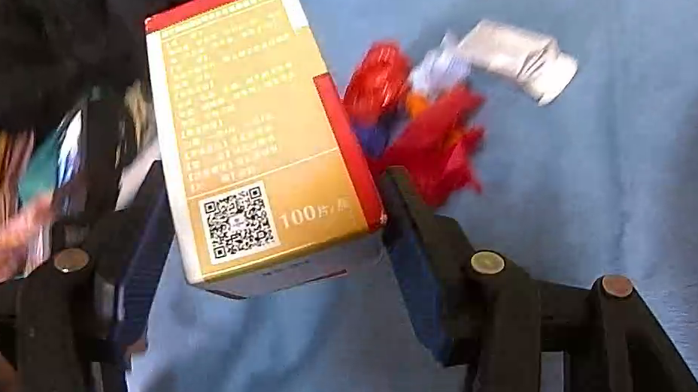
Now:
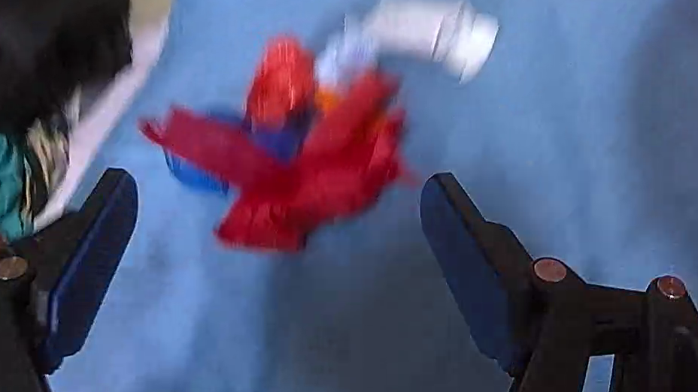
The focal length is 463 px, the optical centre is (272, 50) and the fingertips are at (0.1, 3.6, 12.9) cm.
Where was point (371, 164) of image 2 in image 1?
[446, 170]
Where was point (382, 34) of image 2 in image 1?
[475, 54]
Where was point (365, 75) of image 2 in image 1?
[453, 89]
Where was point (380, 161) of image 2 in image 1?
[454, 168]
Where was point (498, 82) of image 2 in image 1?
[568, 114]
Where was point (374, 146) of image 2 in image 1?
[452, 154]
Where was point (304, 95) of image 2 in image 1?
[397, 99]
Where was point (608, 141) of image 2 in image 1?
[653, 186]
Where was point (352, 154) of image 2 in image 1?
[431, 158]
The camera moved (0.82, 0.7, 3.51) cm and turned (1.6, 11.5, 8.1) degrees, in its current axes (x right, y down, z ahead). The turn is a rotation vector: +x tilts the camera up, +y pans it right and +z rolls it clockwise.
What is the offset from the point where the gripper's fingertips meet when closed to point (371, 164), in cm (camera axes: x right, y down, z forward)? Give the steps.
Same point in image 1: (446, 170)
Lens distortion: too large to triangulate
Estimated depth: about 26.0 cm
Right of the camera: about 5.8 cm
Down from the camera: about 6.7 cm
Offset = (right, down, depth) - fingertips = (5.8, 6.7, 26.0) - (0.1, 3.6, 12.9) = (5.7, 3.1, 13.1) cm
Would the fingertips close on that exact spot? no
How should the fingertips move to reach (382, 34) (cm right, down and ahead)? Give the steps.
Same point in image 1: (475, 54)
Lens distortion: too large to triangulate
Estimated depth: about 36.4 cm
Right of the camera: about 8.8 cm
Down from the camera: about -1.3 cm
Offset = (right, down, depth) - fingertips = (8.8, -1.3, 36.4) - (0.1, 3.6, 12.9) = (8.7, -4.9, 23.5) cm
Would the fingertips close on that exact spot? no
